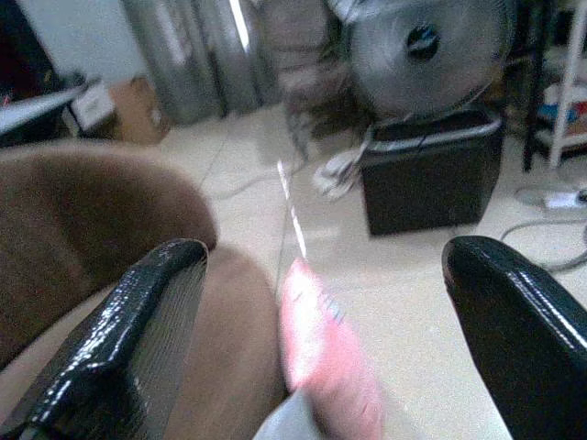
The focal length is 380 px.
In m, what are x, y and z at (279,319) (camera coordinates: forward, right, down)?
(0.704, -0.033, 0.187)

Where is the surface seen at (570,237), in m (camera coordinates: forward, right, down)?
(1.060, 0.776, 0.050)

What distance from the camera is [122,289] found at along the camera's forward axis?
71 millimetres

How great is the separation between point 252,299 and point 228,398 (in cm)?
19.6

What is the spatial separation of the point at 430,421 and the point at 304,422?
0.413 m

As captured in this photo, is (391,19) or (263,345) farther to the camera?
(391,19)

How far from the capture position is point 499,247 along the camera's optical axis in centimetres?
9.0

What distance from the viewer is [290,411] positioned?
51.4 cm

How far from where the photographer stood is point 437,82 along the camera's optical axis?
1.026 metres

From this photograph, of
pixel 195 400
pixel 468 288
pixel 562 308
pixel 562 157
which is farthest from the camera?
pixel 562 157

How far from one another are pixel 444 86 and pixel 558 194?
525 mm

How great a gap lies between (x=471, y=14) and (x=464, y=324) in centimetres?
107.4

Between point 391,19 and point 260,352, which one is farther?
point 391,19

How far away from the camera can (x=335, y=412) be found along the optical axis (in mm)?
621

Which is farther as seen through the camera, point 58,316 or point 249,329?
point 58,316

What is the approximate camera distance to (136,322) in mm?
64

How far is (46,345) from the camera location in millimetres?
747

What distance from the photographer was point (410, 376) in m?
0.865

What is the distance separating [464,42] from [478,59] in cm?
5.8

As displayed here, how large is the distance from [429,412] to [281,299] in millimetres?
410

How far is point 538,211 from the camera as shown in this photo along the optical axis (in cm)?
117.9

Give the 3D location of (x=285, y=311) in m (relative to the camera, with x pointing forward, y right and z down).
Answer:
(0.689, -0.020, 0.168)

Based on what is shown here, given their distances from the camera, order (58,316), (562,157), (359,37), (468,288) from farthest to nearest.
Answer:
1. (562,157)
2. (359,37)
3. (58,316)
4. (468,288)
